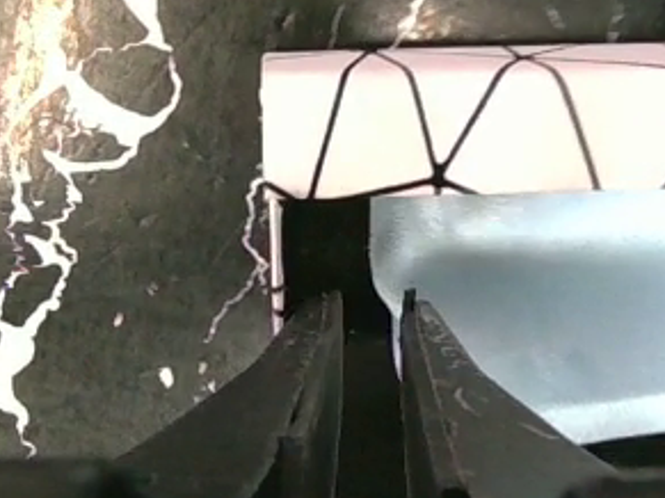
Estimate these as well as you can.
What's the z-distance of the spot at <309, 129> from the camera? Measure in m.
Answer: Around 0.142 m.
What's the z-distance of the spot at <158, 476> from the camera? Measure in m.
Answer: Around 0.079 m.
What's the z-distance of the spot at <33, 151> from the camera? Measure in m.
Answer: Around 0.167 m.
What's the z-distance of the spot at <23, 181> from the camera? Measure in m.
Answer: Around 0.169 m.
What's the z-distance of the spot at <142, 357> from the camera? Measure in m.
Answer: Around 0.181 m.
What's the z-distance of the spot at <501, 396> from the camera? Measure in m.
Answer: Around 0.102 m.
